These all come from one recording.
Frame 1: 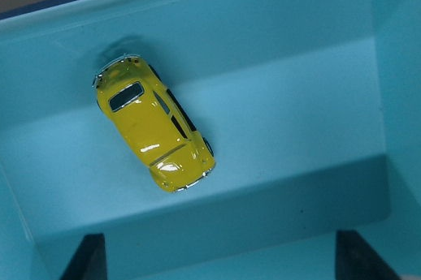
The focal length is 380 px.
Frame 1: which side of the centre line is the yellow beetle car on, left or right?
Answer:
Left
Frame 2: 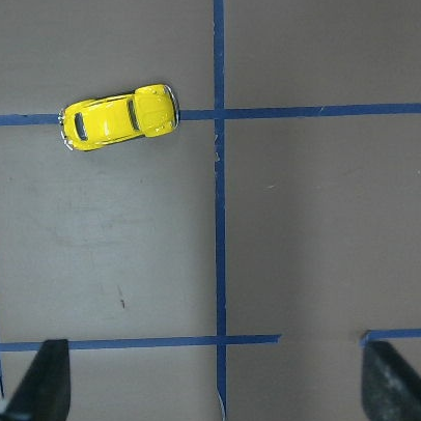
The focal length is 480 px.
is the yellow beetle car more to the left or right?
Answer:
Left
